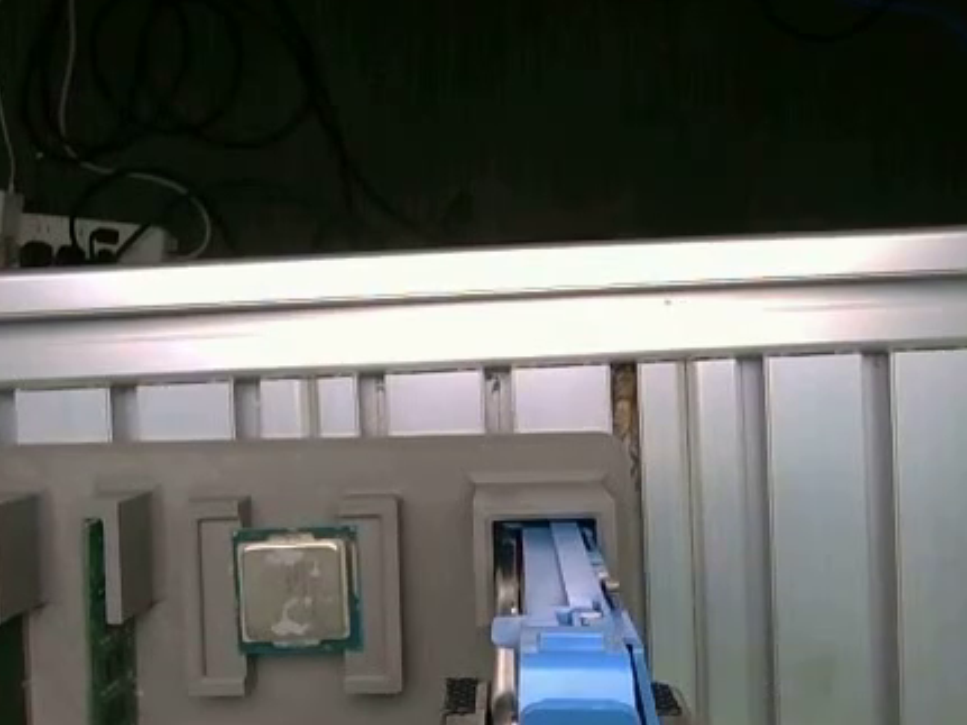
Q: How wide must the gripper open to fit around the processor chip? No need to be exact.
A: about 4 centimetres
